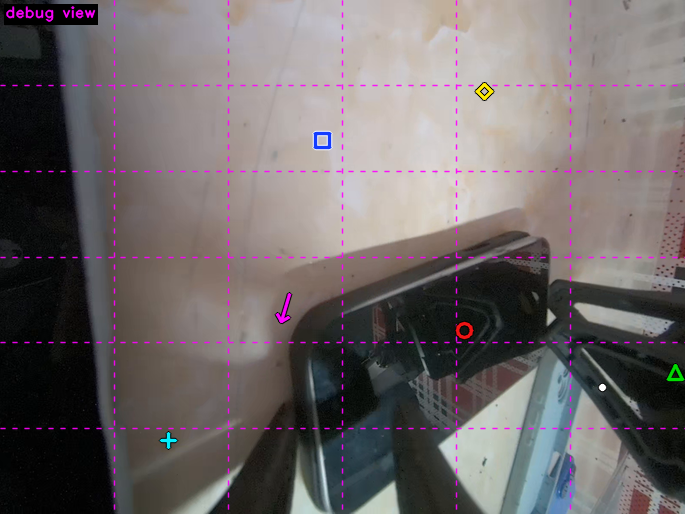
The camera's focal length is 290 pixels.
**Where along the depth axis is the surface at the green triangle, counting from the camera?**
115 mm

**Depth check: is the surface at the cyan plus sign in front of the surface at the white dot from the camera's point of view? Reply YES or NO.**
YES

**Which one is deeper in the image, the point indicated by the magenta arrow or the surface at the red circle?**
The surface at the red circle

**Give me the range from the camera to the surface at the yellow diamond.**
131 mm

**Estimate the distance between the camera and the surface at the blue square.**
89 mm

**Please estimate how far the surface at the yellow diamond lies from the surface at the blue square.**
91 mm

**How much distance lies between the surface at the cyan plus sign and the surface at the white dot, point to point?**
178 mm

